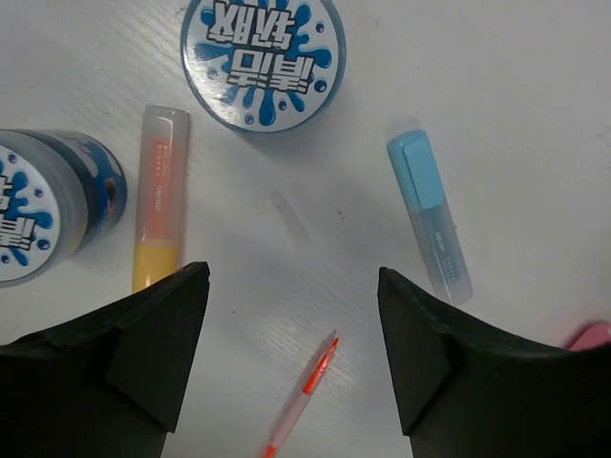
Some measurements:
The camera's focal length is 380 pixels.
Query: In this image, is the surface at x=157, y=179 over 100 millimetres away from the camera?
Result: Yes
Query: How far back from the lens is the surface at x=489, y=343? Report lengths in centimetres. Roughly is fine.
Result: Roughly 7 centimetres
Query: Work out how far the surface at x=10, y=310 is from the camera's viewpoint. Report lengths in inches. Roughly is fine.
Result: Roughly 9 inches
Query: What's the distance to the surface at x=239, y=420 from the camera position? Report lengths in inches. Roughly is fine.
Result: Roughly 10 inches
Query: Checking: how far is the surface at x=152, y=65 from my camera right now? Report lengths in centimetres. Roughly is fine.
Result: Roughly 20 centimetres
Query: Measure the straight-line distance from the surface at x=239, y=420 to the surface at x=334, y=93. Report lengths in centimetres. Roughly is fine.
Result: Roughly 23 centimetres
